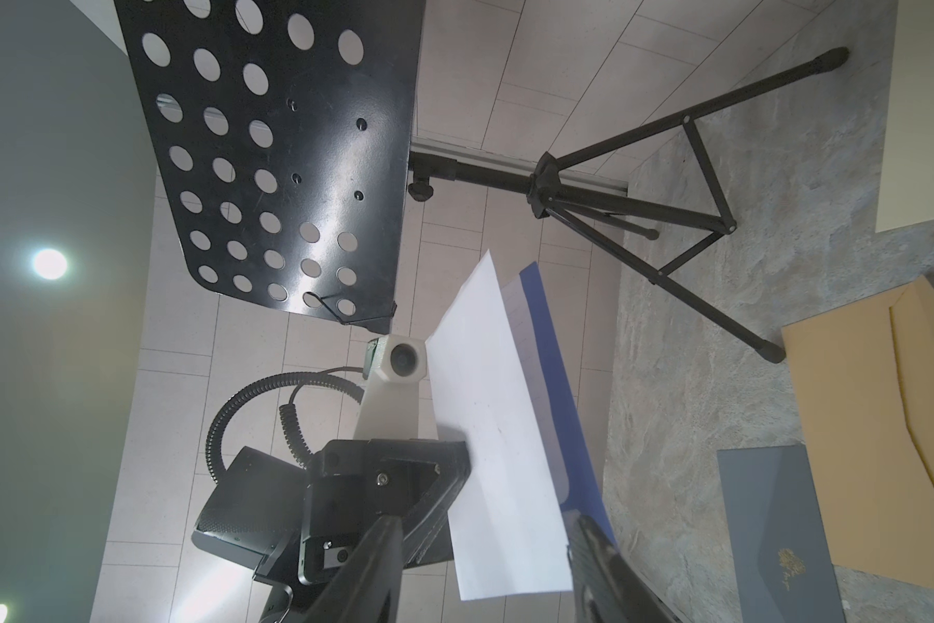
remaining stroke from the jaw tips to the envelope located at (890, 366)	19.9 cm.
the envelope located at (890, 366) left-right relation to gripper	Right.
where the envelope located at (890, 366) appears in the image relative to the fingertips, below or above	Above.
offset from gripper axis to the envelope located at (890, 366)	Right by 35.4 cm; down by 7.3 cm.
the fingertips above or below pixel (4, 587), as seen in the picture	Above.
